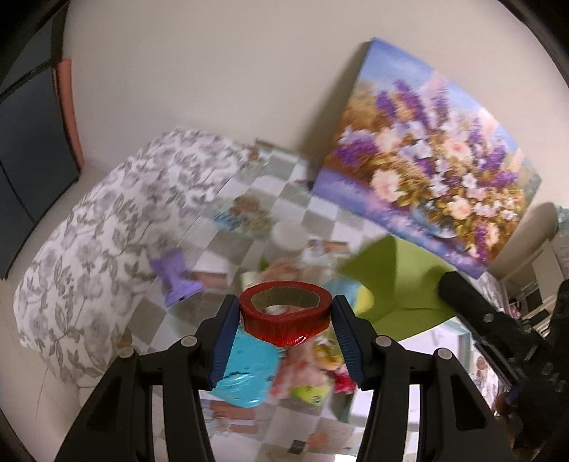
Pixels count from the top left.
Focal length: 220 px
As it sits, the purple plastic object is 4.2 cm tall.
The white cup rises 10.1 cm from the work surface.
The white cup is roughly 4.6 cm across.
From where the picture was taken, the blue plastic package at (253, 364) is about 19.7 cm away.
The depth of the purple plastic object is 27.9 cm.
